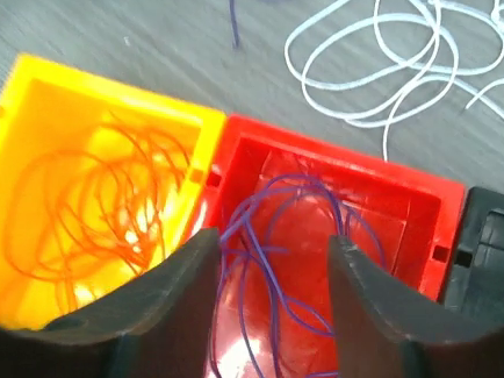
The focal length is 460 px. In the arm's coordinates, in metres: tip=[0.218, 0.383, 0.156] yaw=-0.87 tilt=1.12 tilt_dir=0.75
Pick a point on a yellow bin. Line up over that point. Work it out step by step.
Yellow bin: at (0, 259)
Spot straight below the gripper: (296, 275)
Offset right in the image: about -0.170 m
Offset up in the image: about 0.006 m
Image right, in the arm's axes = (cos(yaw), sin(yaw)) = (cos(-0.87), sin(-0.87)) = (0.645, -0.764)
Image up, in the arm's axes = (-sin(yaw), cos(yaw)) = (0.764, 0.645)
Move = offset right * image right + offset up * image up = -0.170 * (0.645, -0.764) + 0.006 * (0.764, 0.645) = (-0.105, 0.134) m
New position = tip + move = (0.218, 0.383) + (-0.105, 0.134) = (0.113, 0.517) m
Distance to move = sqrt((-0.105)^2 + 0.134^2) = 0.170 m
Lined up before the move (within 0.02 m)? 0.170 >= 0.02, so no
